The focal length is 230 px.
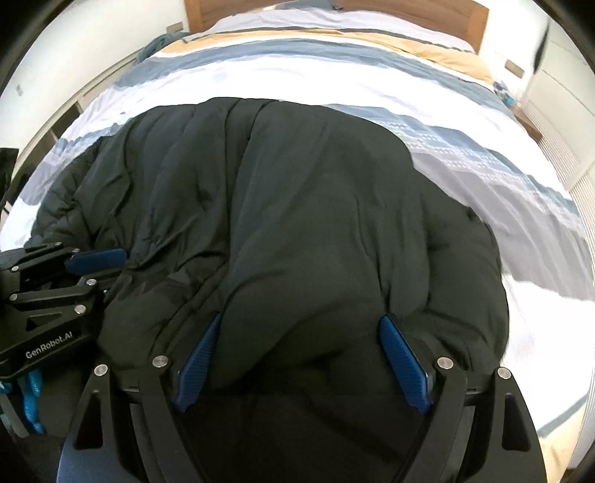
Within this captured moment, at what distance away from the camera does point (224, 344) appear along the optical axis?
87 millimetres

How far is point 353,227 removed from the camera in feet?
0.361

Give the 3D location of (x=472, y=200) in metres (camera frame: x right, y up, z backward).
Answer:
(0.196, 0.060, -0.204)

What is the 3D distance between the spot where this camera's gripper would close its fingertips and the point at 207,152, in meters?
0.128

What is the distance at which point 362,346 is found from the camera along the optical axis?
9.1 cm

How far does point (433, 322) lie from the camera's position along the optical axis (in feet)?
0.318

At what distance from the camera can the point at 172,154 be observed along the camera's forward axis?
0.144 metres

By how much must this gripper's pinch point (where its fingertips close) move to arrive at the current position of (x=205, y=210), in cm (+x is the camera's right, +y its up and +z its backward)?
(-6.5, 6.6, -1.4)

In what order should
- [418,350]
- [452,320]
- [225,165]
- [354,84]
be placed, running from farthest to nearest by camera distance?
[354,84]
[225,165]
[452,320]
[418,350]

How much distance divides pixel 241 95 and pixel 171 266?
34.9 centimetres

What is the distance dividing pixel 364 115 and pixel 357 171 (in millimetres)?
225

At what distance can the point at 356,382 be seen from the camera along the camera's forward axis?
0.080 metres

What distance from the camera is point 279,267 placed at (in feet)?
0.322

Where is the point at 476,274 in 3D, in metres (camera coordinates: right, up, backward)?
(0.102, -0.012, -0.103)

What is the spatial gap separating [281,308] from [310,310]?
0.47 inches

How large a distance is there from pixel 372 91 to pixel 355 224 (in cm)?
36.5

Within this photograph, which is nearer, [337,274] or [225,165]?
[337,274]

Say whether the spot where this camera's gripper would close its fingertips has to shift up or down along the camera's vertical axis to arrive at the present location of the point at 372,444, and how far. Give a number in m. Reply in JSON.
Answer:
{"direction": "down", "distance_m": 0.030}

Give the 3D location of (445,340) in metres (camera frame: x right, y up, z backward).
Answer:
(0.071, -0.042, -0.090)

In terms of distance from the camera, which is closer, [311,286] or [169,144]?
[311,286]

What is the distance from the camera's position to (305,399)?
74 millimetres

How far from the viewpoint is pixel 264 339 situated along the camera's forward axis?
0.289 ft

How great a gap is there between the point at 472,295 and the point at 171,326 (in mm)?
165

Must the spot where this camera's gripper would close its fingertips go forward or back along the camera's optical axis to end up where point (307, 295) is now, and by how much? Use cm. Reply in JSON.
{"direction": "back", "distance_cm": 3.5}

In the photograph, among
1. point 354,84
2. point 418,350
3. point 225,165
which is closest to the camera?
point 418,350
